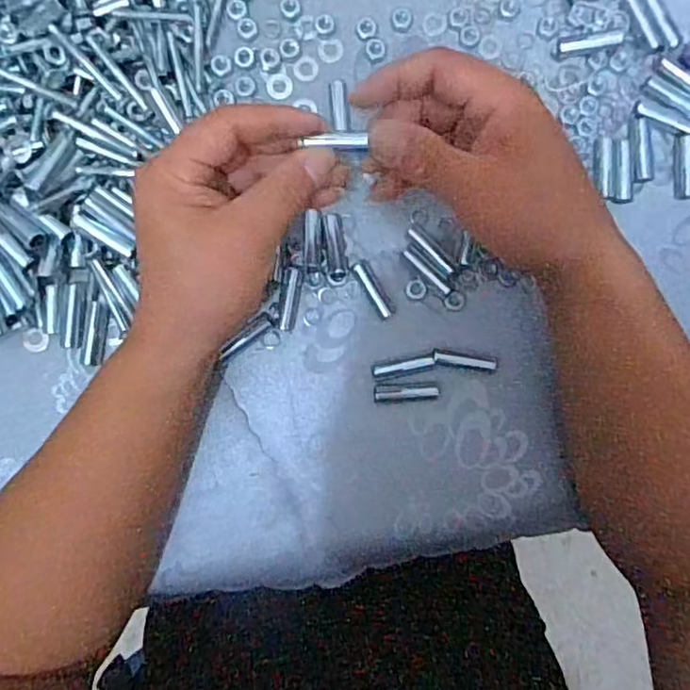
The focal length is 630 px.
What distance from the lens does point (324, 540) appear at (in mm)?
389

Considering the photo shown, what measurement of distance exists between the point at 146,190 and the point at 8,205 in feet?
0.44

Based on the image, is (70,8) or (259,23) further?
(259,23)

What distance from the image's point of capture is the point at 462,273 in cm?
39.3

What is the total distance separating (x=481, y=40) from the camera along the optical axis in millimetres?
405

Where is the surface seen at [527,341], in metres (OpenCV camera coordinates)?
(0.115, -0.002, 0.394)

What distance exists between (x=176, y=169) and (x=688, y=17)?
1.144 ft

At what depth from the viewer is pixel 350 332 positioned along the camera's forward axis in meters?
0.39

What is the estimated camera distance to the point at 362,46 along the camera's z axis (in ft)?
1.32

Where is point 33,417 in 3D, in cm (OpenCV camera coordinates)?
(-19.1, 4.4, 38.5)

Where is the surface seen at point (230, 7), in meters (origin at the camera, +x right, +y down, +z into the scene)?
(-0.073, -0.215, 0.398)

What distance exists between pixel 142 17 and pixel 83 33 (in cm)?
4.0

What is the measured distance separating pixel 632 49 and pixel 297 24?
21.6cm

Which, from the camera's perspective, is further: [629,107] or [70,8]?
[629,107]

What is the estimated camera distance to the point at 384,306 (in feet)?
1.27

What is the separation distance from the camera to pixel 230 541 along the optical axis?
38.7 cm

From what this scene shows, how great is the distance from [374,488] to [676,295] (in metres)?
0.23

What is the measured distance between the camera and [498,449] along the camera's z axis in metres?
0.39

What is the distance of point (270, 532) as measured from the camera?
0.39m

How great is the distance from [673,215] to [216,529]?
354 mm
